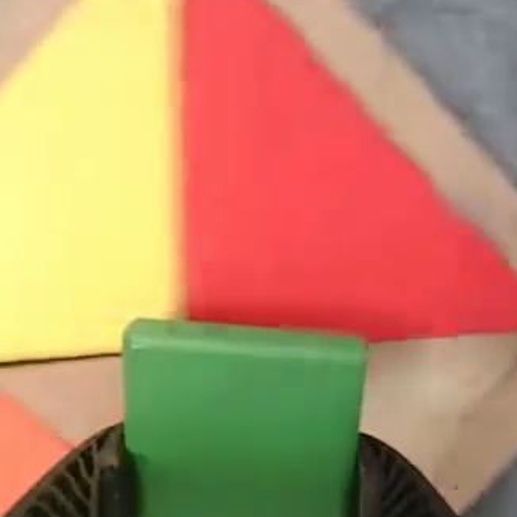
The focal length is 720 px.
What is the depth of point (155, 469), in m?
0.11
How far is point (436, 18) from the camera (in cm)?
12.8
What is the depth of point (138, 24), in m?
0.11
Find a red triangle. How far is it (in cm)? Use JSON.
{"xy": [315, 228], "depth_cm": 12.2}
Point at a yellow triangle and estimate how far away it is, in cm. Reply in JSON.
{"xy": [27, 244], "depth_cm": 11.8}
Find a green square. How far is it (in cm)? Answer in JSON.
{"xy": [241, 412], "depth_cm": 10.8}
